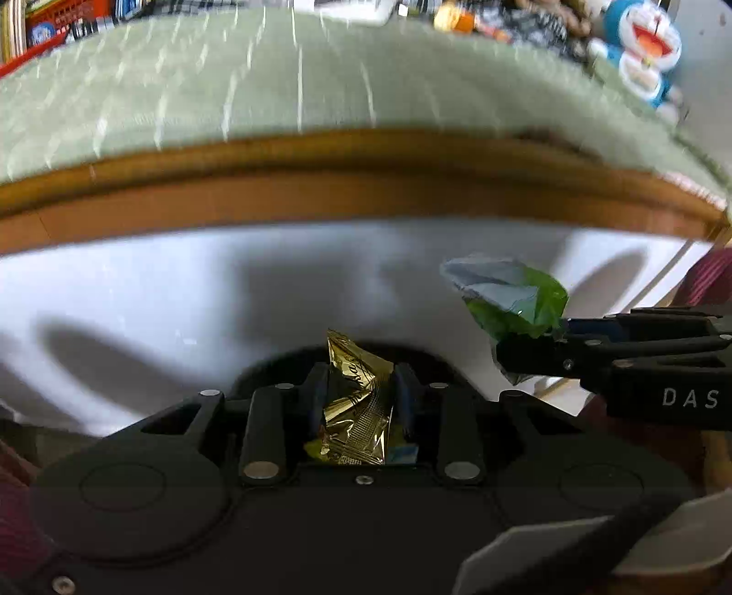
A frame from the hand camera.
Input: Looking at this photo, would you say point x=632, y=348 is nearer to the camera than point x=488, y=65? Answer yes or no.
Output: yes
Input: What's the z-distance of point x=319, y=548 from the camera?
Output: roughly 4.0 cm
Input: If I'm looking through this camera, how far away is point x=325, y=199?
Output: roughly 17.9 cm
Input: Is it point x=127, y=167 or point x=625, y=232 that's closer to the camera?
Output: point x=127, y=167
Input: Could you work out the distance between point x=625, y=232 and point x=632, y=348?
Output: roughly 26.0 cm
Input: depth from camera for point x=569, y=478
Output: roughly 5.1 cm
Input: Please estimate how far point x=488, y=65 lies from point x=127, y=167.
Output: roughly 25.8 cm
